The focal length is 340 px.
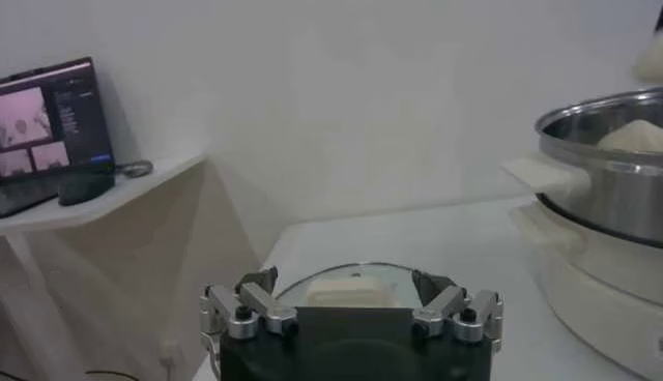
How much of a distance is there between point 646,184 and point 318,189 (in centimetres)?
58.2

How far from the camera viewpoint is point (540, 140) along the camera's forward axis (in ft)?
1.11

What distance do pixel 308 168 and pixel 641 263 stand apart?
584 mm

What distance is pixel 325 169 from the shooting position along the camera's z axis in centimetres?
74.8

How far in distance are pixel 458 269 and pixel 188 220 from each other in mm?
658

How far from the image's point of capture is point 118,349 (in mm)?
1070

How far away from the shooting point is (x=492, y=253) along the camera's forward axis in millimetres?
528

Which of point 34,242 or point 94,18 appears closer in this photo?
point 94,18

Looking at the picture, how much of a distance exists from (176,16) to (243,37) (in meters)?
0.15

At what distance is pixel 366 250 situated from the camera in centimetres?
61.4

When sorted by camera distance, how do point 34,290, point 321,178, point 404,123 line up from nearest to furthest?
1. point 404,123
2. point 321,178
3. point 34,290

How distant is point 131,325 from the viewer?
1.02 m

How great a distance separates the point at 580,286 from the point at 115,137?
0.94 meters

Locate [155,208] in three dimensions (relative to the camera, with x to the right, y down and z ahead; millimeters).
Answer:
(-449, 32, 870)

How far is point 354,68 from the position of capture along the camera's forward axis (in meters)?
0.67

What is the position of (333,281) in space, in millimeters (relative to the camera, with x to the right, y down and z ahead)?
(2, 110, 443)

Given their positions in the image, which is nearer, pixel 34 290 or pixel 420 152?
pixel 420 152

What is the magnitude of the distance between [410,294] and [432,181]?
305 millimetres

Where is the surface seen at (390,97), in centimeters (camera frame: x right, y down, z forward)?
(11.6, -19.5, 67.7)

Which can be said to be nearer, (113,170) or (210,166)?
(113,170)

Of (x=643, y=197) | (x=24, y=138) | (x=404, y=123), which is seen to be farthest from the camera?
(x=24, y=138)

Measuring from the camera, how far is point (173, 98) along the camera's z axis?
765 mm

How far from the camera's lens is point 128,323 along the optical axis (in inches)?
40.28
